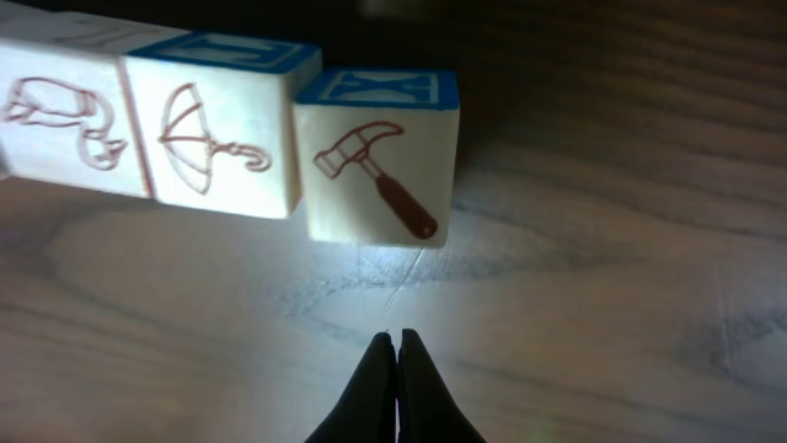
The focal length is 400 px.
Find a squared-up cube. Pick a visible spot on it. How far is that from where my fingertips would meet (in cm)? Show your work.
Where the fingertips would meet: pixel (389, 366), depth ~ 9.5 cm
Squared-up cube: pixel (375, 115), depth ~ 7.1 cm
Ahead = object depth - fingertip depth = 7.1 - 9.5 = -2.4 cm
Right of the fingertips ~ -0.2 cm
Down from the fingertips ~ -5.3 cm
Distance = sqrt(ahead**2 + right**2 + down**2) = sqrt((-2.4)**2 + (-0.2)**2 + (-5.3)**2) = 5.8 cm
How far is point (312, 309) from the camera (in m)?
0.142
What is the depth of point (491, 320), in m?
0.135
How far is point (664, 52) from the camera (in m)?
0.087
